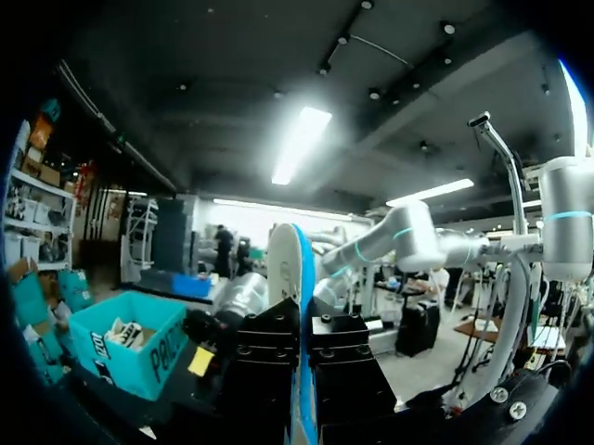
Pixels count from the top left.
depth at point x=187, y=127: 234.2 centimetres
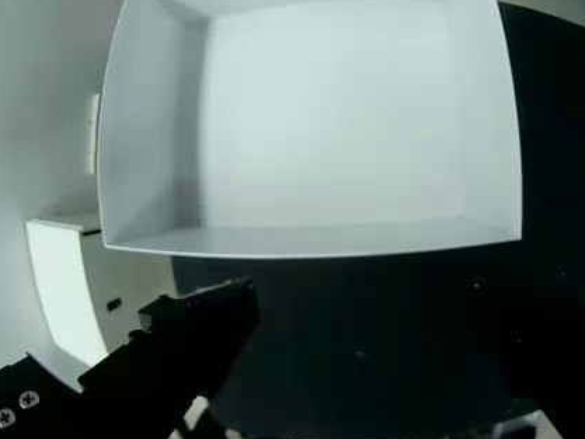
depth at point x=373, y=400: 37.4 centimetres
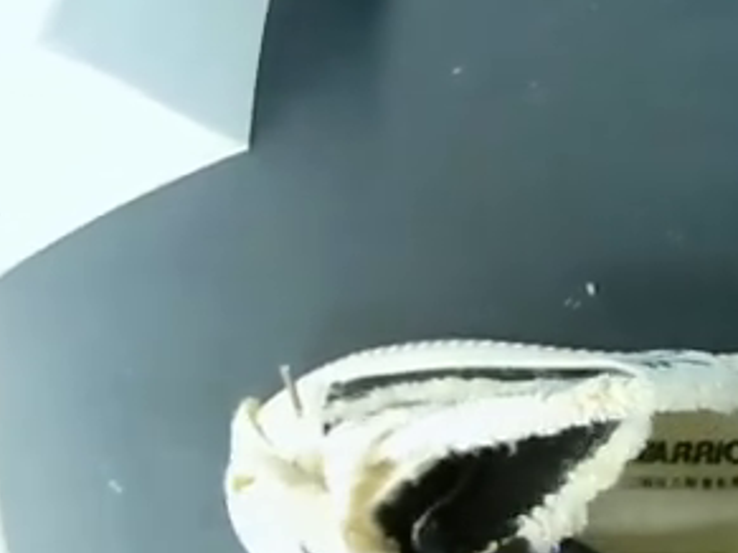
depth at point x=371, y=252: 24.2 centimetres
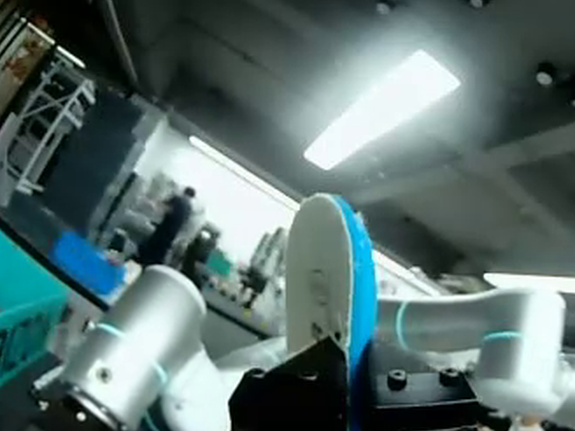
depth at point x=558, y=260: 309.5 centimetres
